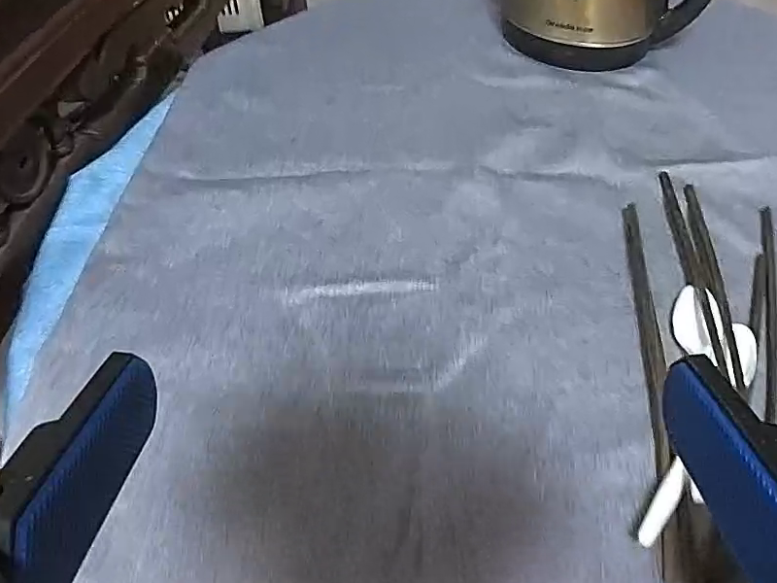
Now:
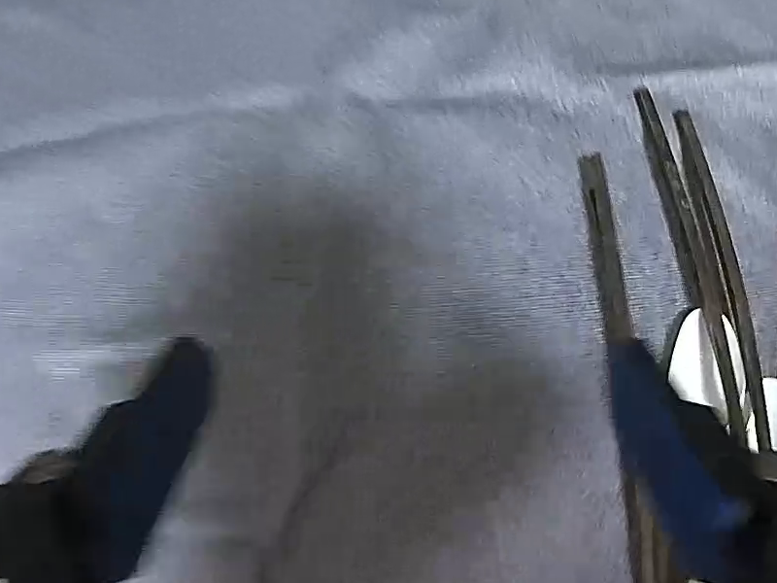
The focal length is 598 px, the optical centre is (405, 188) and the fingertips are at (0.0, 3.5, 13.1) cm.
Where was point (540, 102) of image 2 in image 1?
[599, 179]
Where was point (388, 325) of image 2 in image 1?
[503, 283]
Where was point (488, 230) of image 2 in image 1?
[563, 240]
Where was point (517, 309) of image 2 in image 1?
[578, 282]
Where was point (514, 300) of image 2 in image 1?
[577, 277]
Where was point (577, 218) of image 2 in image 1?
[618, 238]
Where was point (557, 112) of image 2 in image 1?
[609, 185]
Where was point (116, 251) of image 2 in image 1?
[328, 238]
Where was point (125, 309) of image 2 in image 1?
[336, 270]
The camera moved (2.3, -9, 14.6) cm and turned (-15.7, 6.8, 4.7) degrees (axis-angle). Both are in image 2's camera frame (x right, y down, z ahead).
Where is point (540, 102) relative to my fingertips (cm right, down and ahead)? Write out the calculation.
Same point in image 1: (599, 179)
Lens distortion: small
Corrected for the turn = (599, 179) rotated by (15.7, -6.8, -4.7) degrees = (522, 0)
Shift in y = 0 − 102 = -102 px
Pixels from centre = 0 − 188 = -188 px
Depth = (focal length × move down − pixels from centre × move ahead) / shift = (598 × (-9) − (-188) × 14.6) / (-102) = (-5382 − (-2744.8)) / (-102) = -2637.2 / (-102) = 25.9 cm
Right of the camera ≈ 6.0 cm
Down from the camera ≈ -3.8 cm
Offset = (right, down, depth) − fingertips = (6.0, -3.8, 25.9) − (0.0, 3.5, 13.1) = (6.0, -7.3, 12.8) cm
Between the fingers? no
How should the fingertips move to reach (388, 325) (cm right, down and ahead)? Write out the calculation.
Same point in image 1: (503, 283)
Lens distortion: small
Corrected for the turn = (503, 283) rotated by (15.7, -6.8, -4.7) degrees = (431, 113)
Shift in y = 113 − 325 = -212 px
Pixels from centre = 113 − 188 = -75 px
Depth = (focal length × move down − pixels from centre × move ahead) / shift = (598 × (-9) − (-75) × 14.6) / (-212) = (-5382 − (-1095)) / (-212) = -4287 / (-212) = 20.2 cm
Right of the camera = (x − centre x) × depth / focal length = (388 − 405) × 20.2 / 598 = -0.6 cm
Down from the camera = (y − centre y) × depth / focal length = (325 − 188) × 20.2 / 598 = 4.6 cm
Offset = (right, down, depth) − fingertips = (-0.6, 4.6, 20.2) − (0.0, 3.5, 13.1) = (-0.6, 1.1, 7.1) cm
Between the fingers? no
